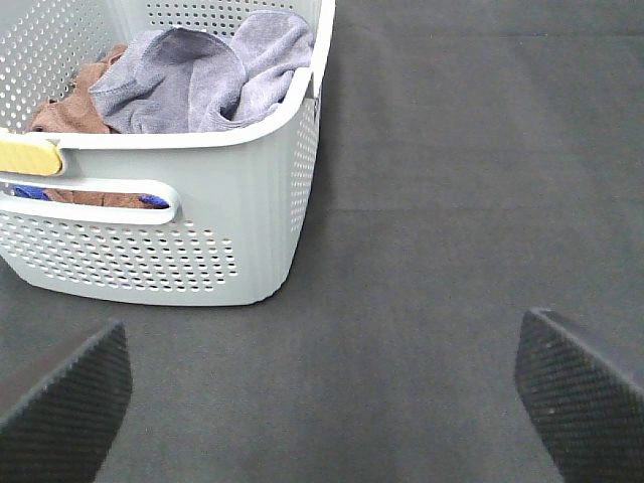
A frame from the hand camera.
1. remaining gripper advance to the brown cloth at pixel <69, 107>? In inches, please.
14.1 in from the fingertips.
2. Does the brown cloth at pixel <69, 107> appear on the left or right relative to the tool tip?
My answer: left.
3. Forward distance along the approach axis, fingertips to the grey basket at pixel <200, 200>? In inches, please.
6.9 in.
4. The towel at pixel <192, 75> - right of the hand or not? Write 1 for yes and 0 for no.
0
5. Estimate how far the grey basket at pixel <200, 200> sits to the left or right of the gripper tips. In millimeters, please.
Probably 67 mm left.
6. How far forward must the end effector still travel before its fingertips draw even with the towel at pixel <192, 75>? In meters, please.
0.402 m.
